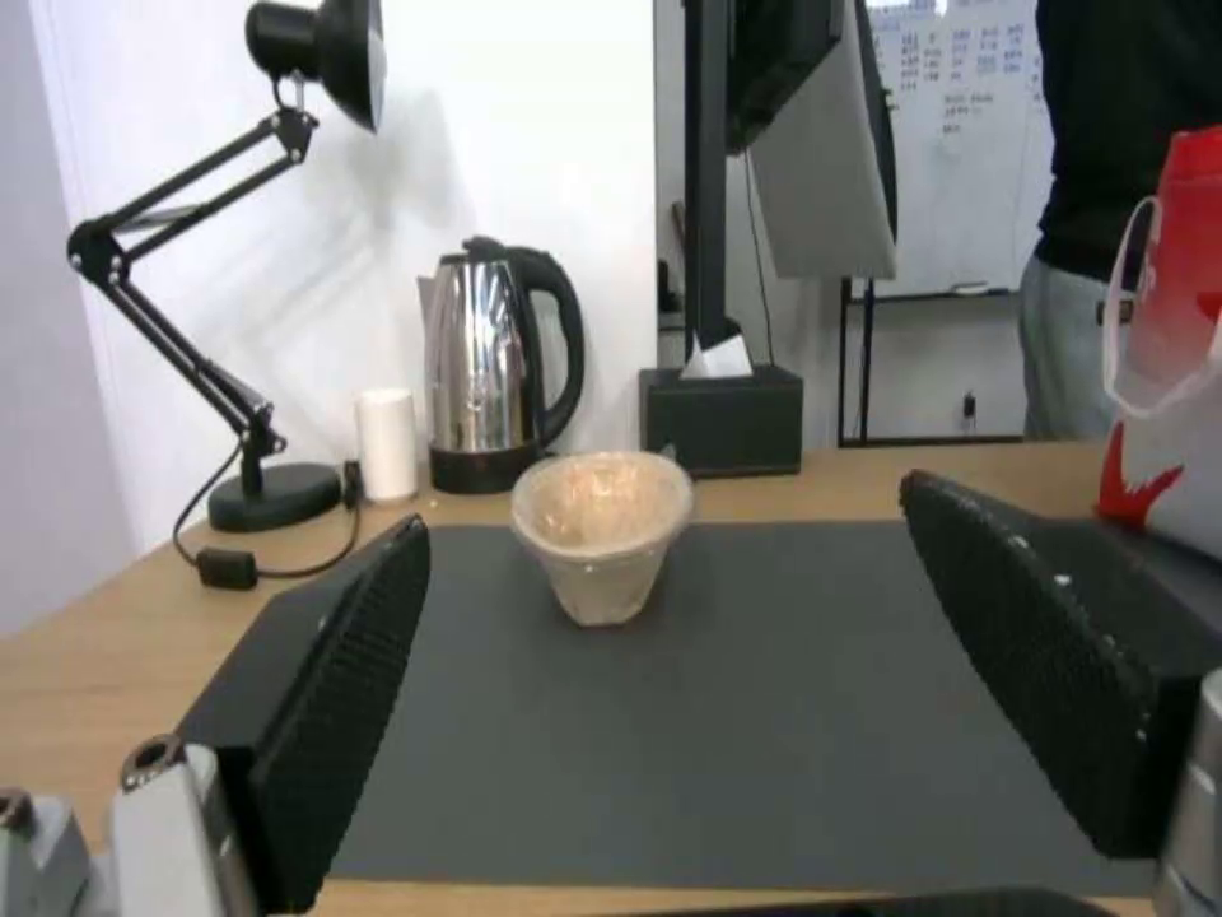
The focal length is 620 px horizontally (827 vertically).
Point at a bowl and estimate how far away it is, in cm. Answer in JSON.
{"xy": [600, 517], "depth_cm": 57.5}
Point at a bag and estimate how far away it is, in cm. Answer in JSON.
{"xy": [1160, 485], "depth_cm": 55.5}
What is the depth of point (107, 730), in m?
0.378
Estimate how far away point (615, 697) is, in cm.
39.1
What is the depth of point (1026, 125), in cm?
250.5
